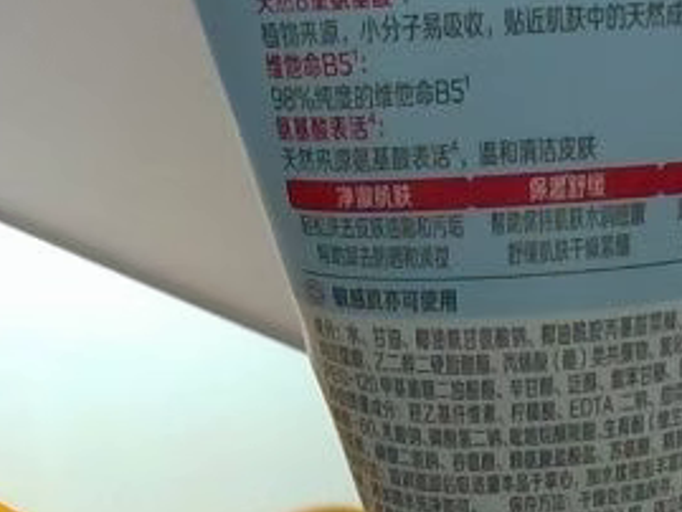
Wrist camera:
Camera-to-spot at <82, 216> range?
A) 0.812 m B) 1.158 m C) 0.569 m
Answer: C
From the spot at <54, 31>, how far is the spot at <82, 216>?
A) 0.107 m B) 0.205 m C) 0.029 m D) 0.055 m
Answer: A
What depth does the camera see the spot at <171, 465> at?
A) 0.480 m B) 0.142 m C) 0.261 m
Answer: A
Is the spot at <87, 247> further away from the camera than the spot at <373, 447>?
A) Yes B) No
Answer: A
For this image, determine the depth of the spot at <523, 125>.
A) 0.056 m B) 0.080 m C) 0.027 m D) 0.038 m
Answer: B
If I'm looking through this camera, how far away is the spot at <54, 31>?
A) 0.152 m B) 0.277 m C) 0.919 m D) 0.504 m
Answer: D
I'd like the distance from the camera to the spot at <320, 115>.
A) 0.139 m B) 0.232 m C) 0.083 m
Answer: C
